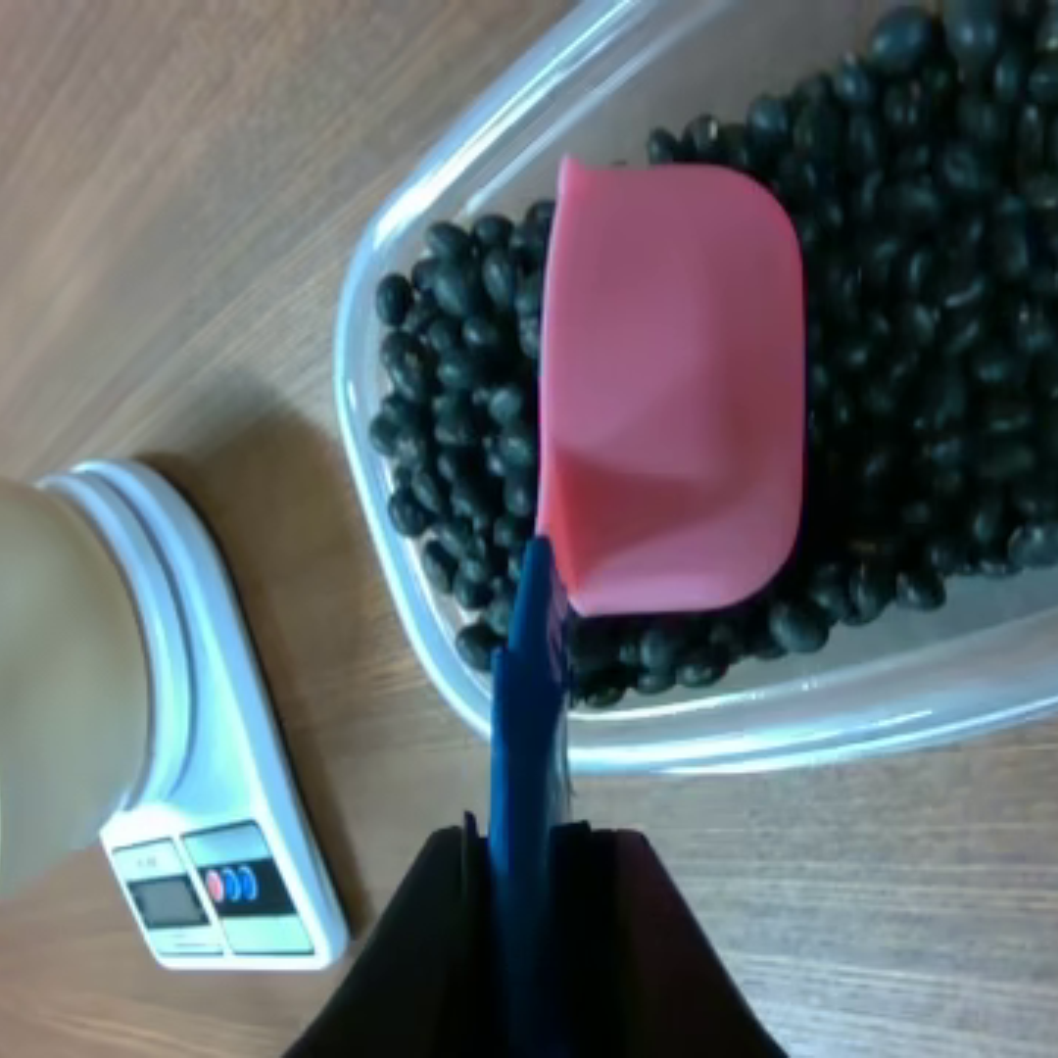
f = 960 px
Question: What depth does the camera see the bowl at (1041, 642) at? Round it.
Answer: Approximately 12 cm.

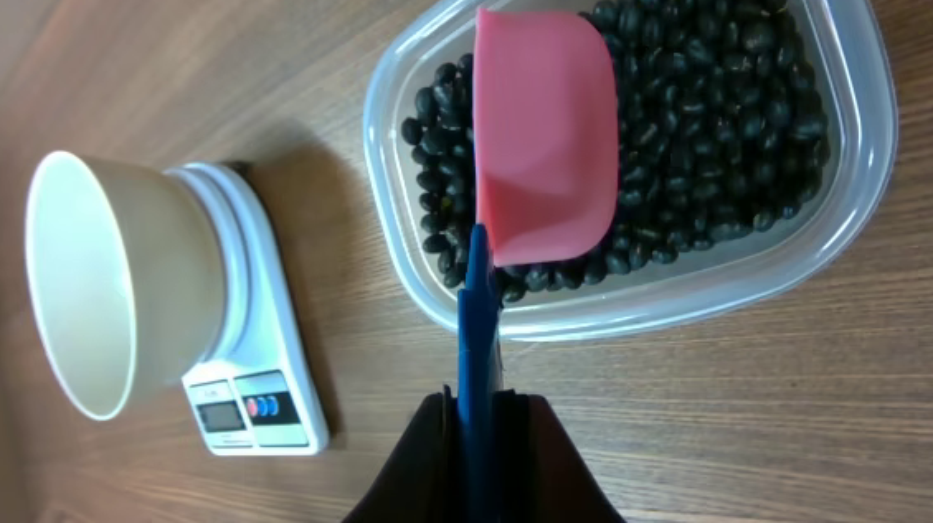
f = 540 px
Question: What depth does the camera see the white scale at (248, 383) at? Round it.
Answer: Approximately 38 cm.

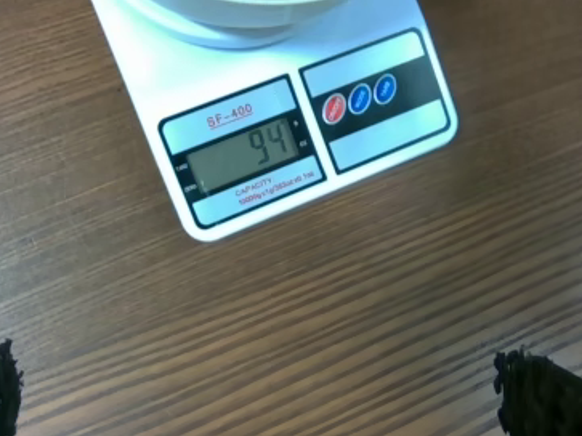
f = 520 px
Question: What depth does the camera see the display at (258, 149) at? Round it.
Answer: Approximately 25 cm.

